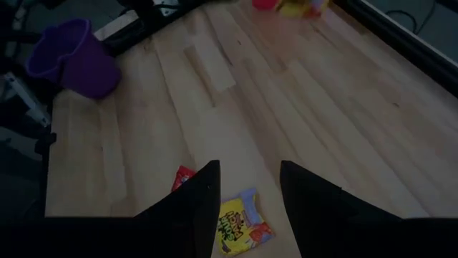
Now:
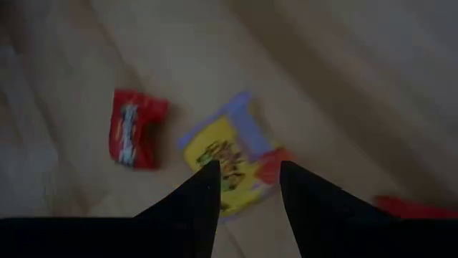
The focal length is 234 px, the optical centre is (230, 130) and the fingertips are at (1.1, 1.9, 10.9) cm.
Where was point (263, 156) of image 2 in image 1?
[255, 225]
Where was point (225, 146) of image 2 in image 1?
[236, 215]
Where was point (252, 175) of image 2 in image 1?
[248, 234]
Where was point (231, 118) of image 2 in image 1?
[243, 200]
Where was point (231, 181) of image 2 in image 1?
[235, 235]
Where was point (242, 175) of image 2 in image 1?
[242, 233]
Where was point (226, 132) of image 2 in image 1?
[238, 207]
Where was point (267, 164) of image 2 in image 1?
[256, 229]
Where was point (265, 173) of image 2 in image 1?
[254, 234]
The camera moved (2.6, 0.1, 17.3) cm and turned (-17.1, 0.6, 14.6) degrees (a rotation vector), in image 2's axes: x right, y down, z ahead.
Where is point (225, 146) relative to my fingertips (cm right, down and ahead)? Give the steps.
Same point in image 1: (236, 215)
Lens distortion: small
With the camera's turn undone = (236, 215) rotated by (17.1, -0.6, -14.6) degrees = (245, 139)
Disparity in x = 245 − 225 = 20 px
Pixels from centre = 245 − 230 = 15 px
Depth = (focal length × move right − pixels from centre × move ahead) / disparity = (234 × 2.6 − 15 × 17.3) / 20 = (608.4 − 259.5) / 20 = 348.9 / 20 = 17.4 cm
Right of the camera = (x − centre x) × depth / focal length = (225 − 230) × 17.4 / 234 = -0.4 cm
Down from the camera = (y − centre y) × depth / focal length = (146 − 130) × 17.4 / 234 = 1.2 cm
Offset = (right, down, depth) − fingertips = (-0.4, 1.2, 17.4) − (1.1, 1.9, 10.9) = (-1.5, -0.7, 6.5) cm
If I closed now, would that point be between the fingertips? no
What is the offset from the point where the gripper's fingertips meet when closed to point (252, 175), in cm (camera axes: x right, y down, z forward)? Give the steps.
Same point in image 1: (248, 234)
Lens distortion: small, but the shift is too small to rely on once the turn is undone
Depth by eye ≈ 17.1 cm
Right of the camera = (x − centre x) × depth / focal length = (252 − 230) × 17.1 / 234 = 1.6 cm
Down from the camera = (y − centre y) × depth / focal length = (175 − 130) × 17.1 / 234 = 3.3 cm
Offset = (right, down, depth) − fingertips = (1.6, 3.3, 17.1) − (1.1, 1.9, 10.9) = (0.5, 1.4, 6.2) cm
If I closed now, would that point be between the fingertips? no
